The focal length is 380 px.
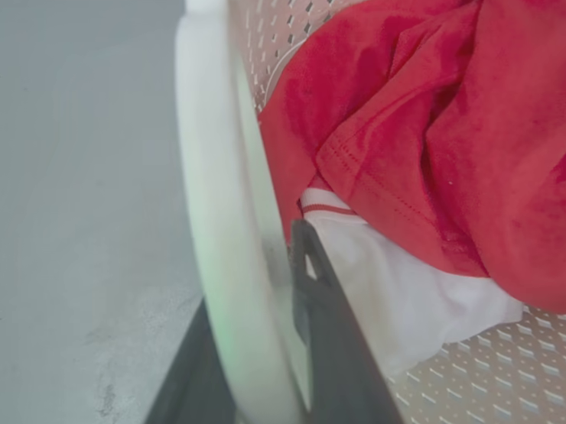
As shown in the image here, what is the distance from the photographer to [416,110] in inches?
6.93

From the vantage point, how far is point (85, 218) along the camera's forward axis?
0.23 metres

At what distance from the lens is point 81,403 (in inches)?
9.28

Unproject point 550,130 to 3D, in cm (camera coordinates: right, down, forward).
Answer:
(11.5, -3.5, 15.8)

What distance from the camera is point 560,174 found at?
171 millimetres

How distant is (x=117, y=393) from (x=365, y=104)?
8.98 inches

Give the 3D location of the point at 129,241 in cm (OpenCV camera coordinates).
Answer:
(-9.7, 1.8, 23.8)

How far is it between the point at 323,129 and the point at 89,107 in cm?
14.6

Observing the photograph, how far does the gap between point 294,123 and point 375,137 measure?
4.0cm

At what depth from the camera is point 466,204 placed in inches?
6.52

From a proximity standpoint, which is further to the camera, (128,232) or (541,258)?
(128,232)

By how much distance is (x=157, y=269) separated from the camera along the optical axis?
0.24 meters

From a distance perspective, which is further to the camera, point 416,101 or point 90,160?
point 90,160

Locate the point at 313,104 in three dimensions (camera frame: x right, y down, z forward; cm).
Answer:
(1.6, -5.5, 19.0)

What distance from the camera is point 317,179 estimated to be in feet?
0.61

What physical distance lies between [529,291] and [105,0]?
0.932ft

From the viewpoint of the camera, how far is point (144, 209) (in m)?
0.24

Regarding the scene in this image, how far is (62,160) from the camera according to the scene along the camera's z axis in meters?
0.23

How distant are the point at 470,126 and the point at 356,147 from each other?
4.9 centimetres

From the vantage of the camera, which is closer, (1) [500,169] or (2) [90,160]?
(1) [500,169]

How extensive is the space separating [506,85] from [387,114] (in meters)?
0.05
